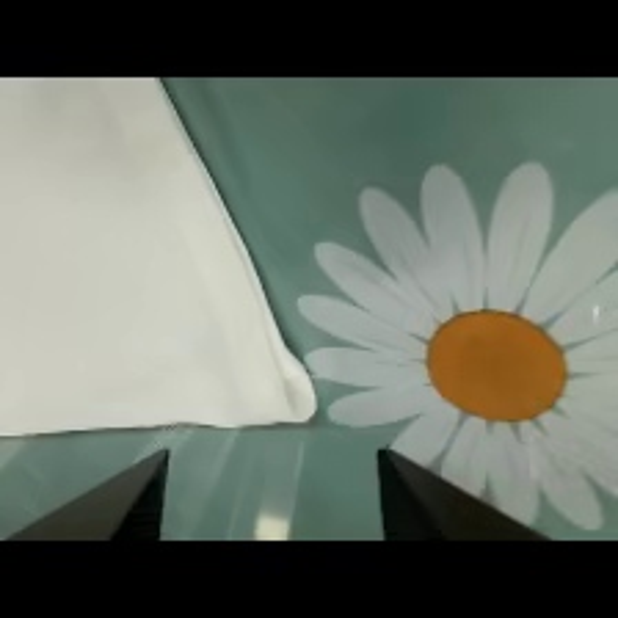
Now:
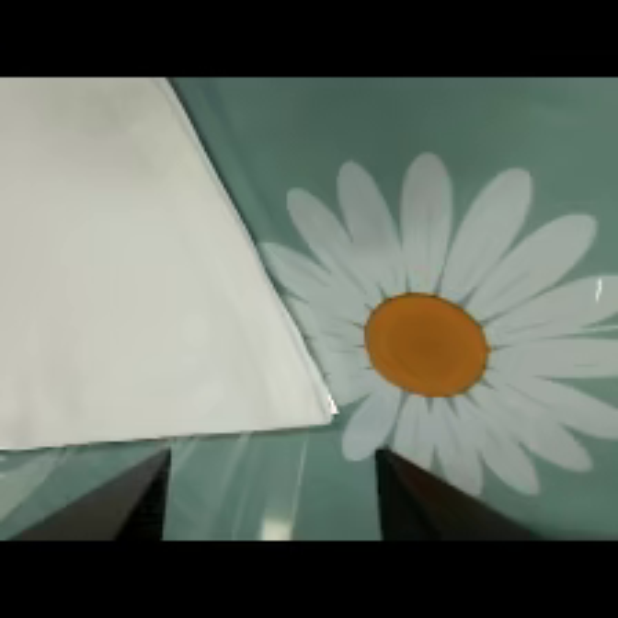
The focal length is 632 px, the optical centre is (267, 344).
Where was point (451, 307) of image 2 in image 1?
[531, 329]
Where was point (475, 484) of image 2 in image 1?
[530, 513]
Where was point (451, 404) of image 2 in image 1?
[514, 429]
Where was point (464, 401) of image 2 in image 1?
[531, 427]
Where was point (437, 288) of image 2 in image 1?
[518, 307]
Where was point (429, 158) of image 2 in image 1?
[534, 168]
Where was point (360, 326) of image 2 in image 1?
[422, 340]
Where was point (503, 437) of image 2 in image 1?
[567, 468]
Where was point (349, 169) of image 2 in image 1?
[435, 173]
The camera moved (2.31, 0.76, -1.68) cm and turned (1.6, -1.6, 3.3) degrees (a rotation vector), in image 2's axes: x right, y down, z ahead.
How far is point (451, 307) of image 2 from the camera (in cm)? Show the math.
Match in image 1: (531, 329)
Lens distortion: small
Corrected for the turn = (531, 329) rotated by (-1.6, 1.6, -3.3) degrees = (551, 331)
Parallax in x = 551 - 451 = 100 px
Pixels from centre = 551 - 267 = 284 px
Depth = (focal length * move right - pixels from centre * move ahead) / parallax = (632 * 2.31 - 284 * (-1.68)) / 100 = (1459.92 - (-477.12)) / 100 = 1937.04 / 100 = 19.4 cm
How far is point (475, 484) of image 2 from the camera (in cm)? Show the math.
Match in image 1: (530, 513)
Lens distortion: small
Corrected for the turn = (530, 513) rotated by (-1.6, 1.6, -3.3) degrees = (563, 518)
Parallax in x = 563 - 475 = 88 px
Pixels from centre = 563 - 267 = 296 px
Depth = (focal length * move right - pixels from centre * move ahead) / parallax = (632 * 2.31 - 296 * (-1.68)) / 88 = (1459.92 - (-497.28)) / 88 = 1957.2 / 88 = 22.2 cm
